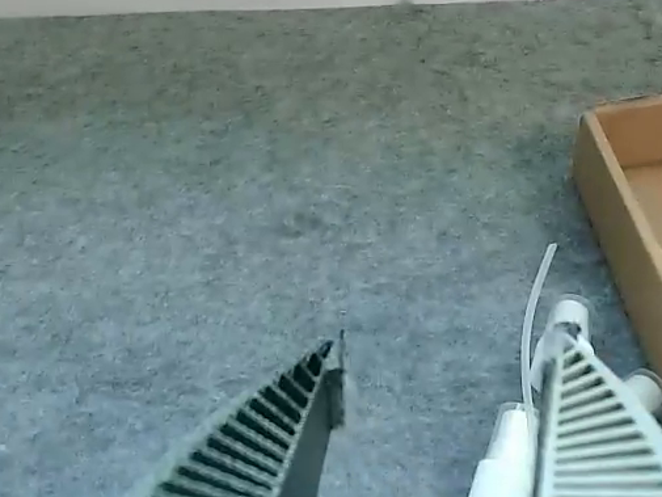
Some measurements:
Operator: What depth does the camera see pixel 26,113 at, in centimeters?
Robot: 39.1 cm
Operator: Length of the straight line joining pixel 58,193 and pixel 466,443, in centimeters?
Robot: 25.9 cm
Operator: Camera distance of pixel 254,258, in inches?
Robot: 11.6 in
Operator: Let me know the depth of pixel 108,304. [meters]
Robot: 0.289 m
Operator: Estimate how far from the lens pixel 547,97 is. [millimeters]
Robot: 340 mm
